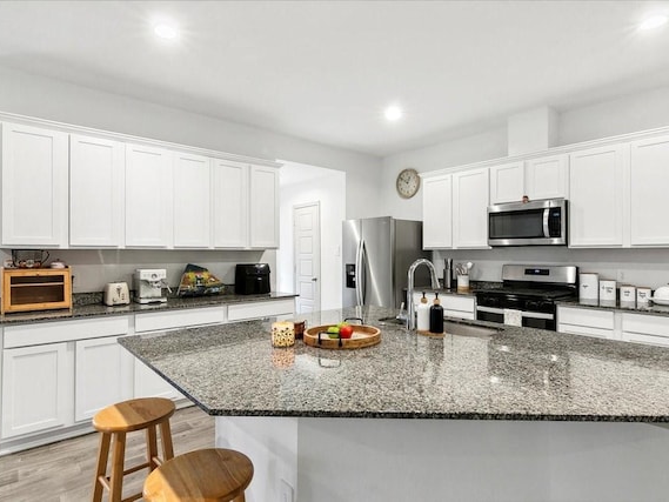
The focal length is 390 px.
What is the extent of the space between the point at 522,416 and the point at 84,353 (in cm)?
298

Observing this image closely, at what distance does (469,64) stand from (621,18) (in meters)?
0.95

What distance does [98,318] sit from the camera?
2.97 meters

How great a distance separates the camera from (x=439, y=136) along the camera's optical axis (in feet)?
15.8

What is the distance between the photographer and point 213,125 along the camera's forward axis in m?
4.22

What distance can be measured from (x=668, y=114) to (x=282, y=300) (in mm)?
3893

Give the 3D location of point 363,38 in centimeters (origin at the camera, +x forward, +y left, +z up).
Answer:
(263, -20, 143)

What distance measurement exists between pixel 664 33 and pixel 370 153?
11.5 ft

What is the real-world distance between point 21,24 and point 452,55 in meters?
2.83

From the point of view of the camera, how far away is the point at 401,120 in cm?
424

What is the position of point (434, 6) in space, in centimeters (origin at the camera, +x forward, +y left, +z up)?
(227, -59, 143)

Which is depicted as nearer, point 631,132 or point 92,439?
point 92,439

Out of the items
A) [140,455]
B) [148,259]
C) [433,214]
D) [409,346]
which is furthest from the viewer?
[433,214]

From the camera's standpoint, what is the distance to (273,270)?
4688 mm

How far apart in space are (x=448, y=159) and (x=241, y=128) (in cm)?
258

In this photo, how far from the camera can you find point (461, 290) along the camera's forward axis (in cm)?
437

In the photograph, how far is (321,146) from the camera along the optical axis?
16.9ft

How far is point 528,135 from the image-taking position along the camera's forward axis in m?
3.90

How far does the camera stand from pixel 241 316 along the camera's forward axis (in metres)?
3.72

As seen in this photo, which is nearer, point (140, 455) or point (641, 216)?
point (140, 455)

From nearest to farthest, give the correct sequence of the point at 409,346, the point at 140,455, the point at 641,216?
the point at 409,346 → the point at 140,455 → the point at 641,216

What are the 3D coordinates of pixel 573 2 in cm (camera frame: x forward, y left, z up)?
(221, -138, 143)
